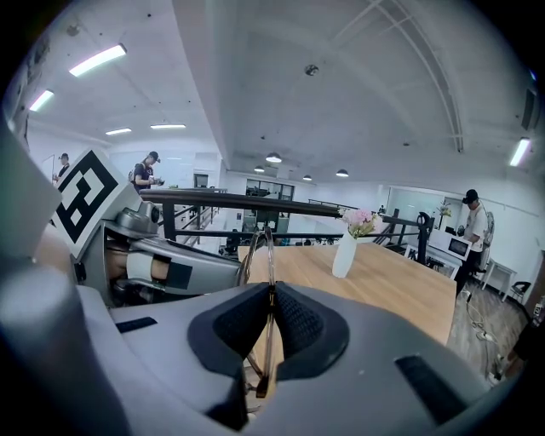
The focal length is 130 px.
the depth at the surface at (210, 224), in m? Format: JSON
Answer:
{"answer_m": 2.839}
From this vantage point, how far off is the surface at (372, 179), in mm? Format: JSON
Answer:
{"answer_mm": 4215}
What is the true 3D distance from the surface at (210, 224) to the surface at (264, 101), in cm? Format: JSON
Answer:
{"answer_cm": 309.6}
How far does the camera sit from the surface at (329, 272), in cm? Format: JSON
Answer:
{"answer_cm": 51.0}
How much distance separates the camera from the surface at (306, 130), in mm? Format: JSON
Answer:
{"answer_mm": 3410}
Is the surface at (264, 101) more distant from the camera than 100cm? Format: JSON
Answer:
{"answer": true}
